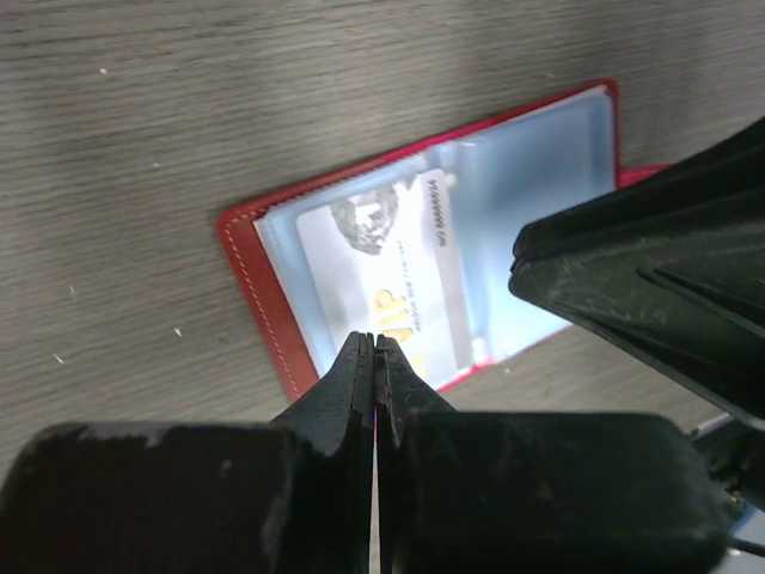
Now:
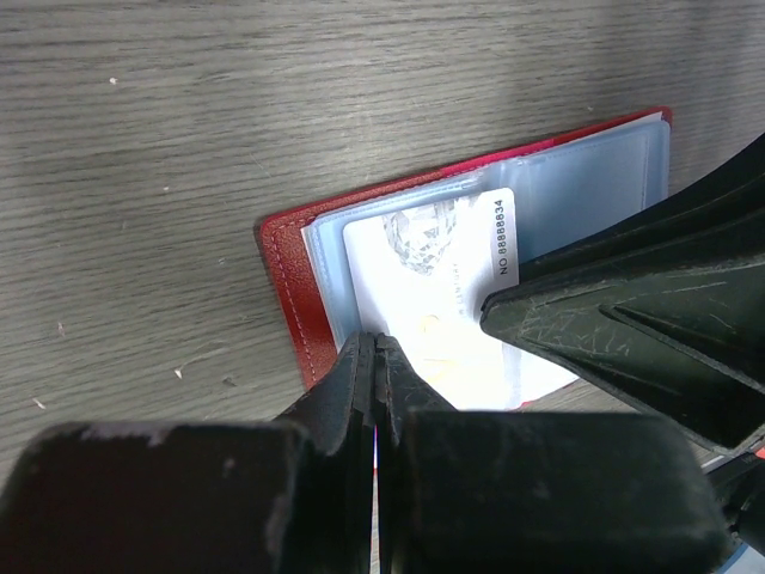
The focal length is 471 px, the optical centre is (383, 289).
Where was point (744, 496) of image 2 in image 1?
[743, 456]
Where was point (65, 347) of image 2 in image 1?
[77, 308]
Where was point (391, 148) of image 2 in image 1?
[358, 121]
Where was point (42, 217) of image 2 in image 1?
[50, 193]
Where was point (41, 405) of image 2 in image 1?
[60, 360]
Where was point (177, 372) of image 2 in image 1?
[176, 330]
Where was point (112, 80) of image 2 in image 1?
[103, 70]
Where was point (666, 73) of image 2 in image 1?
[626, 38]
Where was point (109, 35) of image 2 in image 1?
[97, 30]
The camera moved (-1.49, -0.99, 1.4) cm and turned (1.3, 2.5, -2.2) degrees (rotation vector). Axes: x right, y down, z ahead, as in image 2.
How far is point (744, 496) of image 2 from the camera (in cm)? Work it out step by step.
In image 1: (743, 456)
Lens distortion: small
With the camera's turn undone = (743, 456) rotated by (-1.3, -2.5, 2.2) degrees = (708, 476)
Parallax in x = 708 - 744 = -36 px
Pixels from centre = 708 - 383 = 325 px
Depth = (focal length × move right - pixels from centre × move ahead) / parallax = (471 × (-1.49) - 325 × 1.4) / (-36) = (-701.79 - 455) / (-36) = -1156.79 / (-36) = 32.1 cm
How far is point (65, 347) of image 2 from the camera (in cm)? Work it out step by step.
In image 1: (77, 308)
Lens distortion: small
With the camera's turn undone = (77, 308) rotated by (-1.3, -2.5, 2.2) degrees = (46, 307)
Parallax in y = 307 - 347 = -40 px
Pixels from centre = 307 - 289 = 18 px
Depth = (focal length × move down - pixels from centre × move ahead) / parallax = (471 × (-0.99) - 18 × 1.4) / (-40) = (-466.29 - 25.2) / (-40) = -491.49 / (-40) = 12.3 cm
